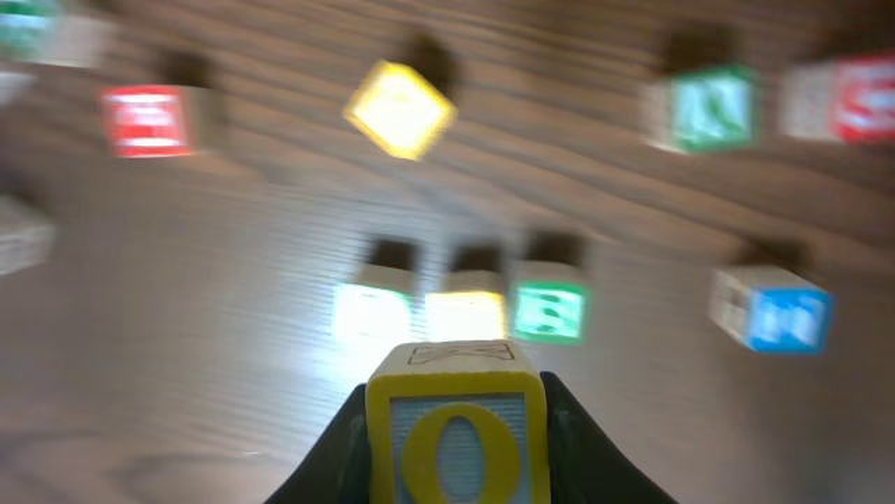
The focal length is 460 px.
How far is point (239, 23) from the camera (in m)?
0.21
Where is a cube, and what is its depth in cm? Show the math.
Pixel: (455, 392)
Edge pixels: (368, 422), (546, 422)
Span in the image = 546 - 368 = 178 px
Actual span ~ 3.1 cm
Distance = focal length * actual span / span in the image = 460 * 3.1 / 178 = 8.0 cm
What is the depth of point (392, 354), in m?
0.10
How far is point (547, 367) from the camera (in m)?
0.26
